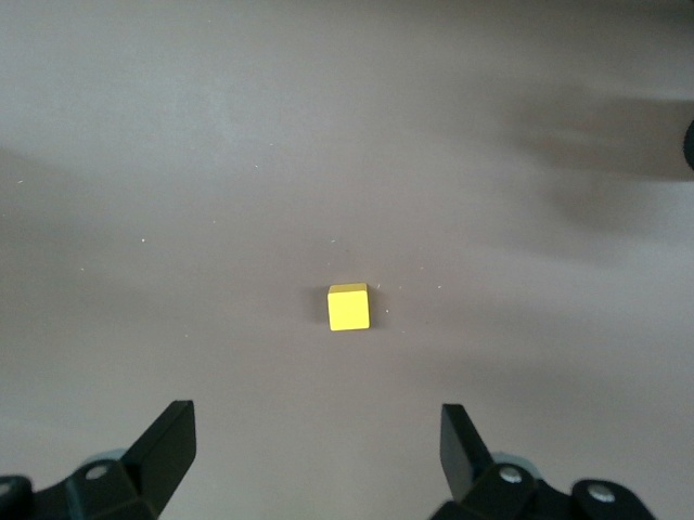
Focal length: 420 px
What's the fingertip-to-target distance if the target is the block? (Unit: meters) No need to be exact. Just the number. It may not be in the frame, in which case answer "null". -> 0.36
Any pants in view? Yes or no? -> No.
